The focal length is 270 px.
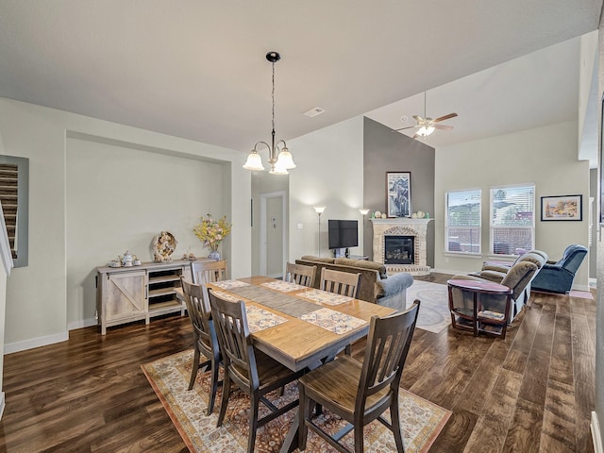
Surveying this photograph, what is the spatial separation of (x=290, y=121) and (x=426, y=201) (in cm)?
559

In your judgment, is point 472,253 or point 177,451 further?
point 472,253

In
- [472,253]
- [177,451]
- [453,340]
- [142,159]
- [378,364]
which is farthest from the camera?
[472,253]

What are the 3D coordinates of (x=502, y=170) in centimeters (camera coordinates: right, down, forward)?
(478, -134, 644)

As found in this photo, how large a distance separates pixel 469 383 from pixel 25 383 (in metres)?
3.85

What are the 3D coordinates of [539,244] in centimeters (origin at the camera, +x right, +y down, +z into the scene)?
(527, 41, 600)

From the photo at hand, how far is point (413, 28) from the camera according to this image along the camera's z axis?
1801mm

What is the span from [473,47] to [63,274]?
4.64m

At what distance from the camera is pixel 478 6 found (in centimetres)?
160

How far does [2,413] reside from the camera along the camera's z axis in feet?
6.44

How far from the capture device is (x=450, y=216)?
731 cm

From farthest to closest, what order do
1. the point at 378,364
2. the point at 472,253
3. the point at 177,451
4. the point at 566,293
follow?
the point at 472,253 → the point at 566,293 → the point at 177,451 → the point at 378,364

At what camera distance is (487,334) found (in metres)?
3.38

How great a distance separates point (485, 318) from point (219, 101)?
13.5ft

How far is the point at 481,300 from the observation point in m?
3.54

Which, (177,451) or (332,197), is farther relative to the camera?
(332,197)

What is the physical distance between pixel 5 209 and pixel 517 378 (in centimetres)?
528

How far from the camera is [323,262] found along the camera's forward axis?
3.84m

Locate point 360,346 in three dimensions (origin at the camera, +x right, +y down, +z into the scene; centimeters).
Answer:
(66, 136, 305)

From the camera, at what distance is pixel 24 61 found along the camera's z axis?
2217 mm

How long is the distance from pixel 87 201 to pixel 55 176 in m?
0.56

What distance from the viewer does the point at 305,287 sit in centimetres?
267

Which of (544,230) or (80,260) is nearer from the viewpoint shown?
(80,260)
